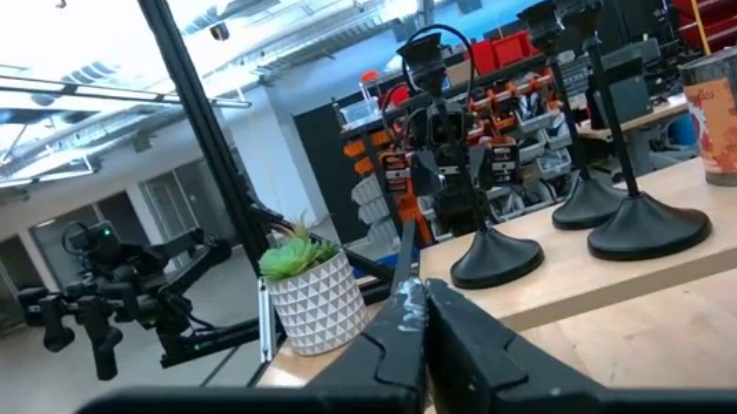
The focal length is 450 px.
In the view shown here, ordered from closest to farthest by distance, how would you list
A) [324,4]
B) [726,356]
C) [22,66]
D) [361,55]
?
[726,356], [22,66], [324,4], [361,55]

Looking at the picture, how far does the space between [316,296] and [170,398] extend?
61.7 cm

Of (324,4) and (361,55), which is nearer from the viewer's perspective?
(324,4)

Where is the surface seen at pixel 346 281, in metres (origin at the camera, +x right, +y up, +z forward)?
(-0.033, -0.112, 0.666)

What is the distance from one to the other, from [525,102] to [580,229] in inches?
79.13

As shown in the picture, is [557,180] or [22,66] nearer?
[557,180]

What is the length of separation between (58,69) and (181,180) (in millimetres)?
1490

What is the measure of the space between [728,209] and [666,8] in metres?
4.662

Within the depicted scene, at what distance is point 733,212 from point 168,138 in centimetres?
524.0

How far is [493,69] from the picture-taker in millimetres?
2177

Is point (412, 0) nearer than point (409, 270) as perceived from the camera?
No

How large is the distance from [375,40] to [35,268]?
14.612 feet

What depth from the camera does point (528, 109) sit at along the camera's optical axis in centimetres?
218.5

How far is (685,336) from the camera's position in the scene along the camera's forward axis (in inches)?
15.55

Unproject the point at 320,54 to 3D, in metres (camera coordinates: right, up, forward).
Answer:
(-0.529, 1.681, 4.940)

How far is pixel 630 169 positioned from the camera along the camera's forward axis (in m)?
0.271

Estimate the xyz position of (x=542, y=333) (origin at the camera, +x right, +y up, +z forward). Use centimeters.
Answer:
(19.5, -14.2, 48.9)

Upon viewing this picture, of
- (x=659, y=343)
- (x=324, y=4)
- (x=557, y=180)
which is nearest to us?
(x=659, y=343)

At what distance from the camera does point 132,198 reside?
4.899 meters

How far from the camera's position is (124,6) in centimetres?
363.3

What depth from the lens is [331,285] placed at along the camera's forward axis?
64.7cm

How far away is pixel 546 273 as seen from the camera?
286 mm

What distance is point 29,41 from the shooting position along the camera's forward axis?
3.526m
